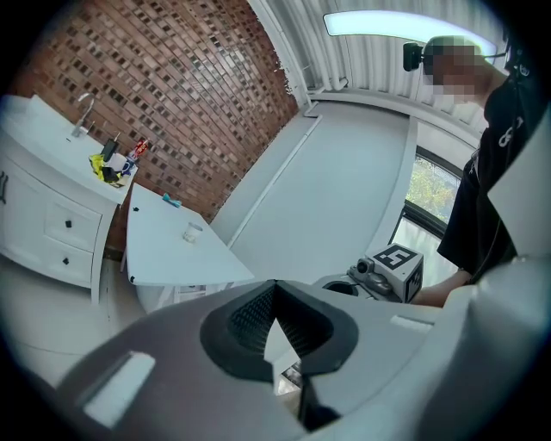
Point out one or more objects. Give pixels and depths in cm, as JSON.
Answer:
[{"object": "cup", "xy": [192, 230], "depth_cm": 53.3}]

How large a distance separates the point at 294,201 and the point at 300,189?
0.381 feet

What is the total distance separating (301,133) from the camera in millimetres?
1248

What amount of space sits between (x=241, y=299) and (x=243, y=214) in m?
1.14

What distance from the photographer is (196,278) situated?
38.3 centimetres

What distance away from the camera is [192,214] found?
942 millimetres

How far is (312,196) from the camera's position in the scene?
96.7 cm

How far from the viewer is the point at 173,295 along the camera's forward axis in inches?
15.50

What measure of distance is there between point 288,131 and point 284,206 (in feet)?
3.21

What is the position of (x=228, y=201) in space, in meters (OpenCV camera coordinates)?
(-0.495, -0.193, 1.330)

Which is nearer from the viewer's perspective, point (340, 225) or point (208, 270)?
point (208, 270)

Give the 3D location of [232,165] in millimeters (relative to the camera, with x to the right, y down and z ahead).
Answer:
(-426, -530, 1196)

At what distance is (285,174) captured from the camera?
1.14 metres

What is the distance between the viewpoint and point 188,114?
686 millimetres

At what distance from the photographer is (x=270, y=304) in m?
0.09

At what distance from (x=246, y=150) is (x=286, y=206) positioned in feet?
2.44

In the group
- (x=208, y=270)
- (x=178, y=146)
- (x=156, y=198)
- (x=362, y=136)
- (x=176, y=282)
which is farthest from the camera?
(x=362, y=136)

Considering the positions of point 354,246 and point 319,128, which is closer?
point 354,246
